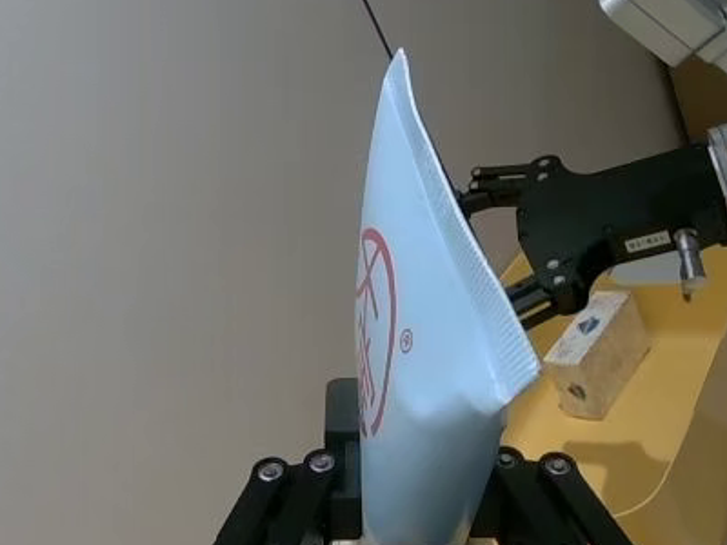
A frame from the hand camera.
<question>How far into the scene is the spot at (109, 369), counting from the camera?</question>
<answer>Approximately 14.7 in.</answer>
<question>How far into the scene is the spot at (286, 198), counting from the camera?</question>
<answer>Approximately 18.2 in.</answer>
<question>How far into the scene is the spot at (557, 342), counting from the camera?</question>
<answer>Approximately 23.5 in.</answer>
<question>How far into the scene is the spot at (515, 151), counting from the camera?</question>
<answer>Approximately 25.7 in.</answer>
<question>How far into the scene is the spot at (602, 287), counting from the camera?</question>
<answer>Approximately 25.1 in.</answer>
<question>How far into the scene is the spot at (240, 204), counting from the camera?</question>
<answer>Approximately 17.2 in.</answer>
